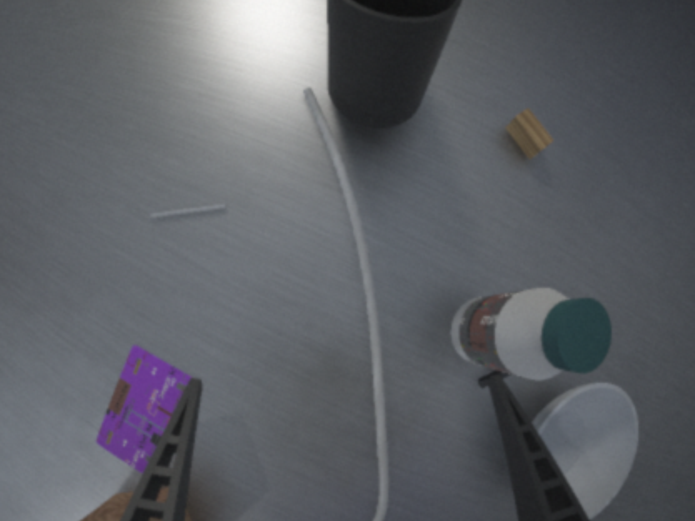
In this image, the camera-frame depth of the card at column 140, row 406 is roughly 8.6 inches.
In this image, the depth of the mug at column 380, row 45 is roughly 6.7 inches.
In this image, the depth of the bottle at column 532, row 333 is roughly 5.9 inches.
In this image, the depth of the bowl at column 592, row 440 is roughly 8.9 inches.
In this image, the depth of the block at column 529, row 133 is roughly 9.7 inches.
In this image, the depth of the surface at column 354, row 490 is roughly 8.7 inches.
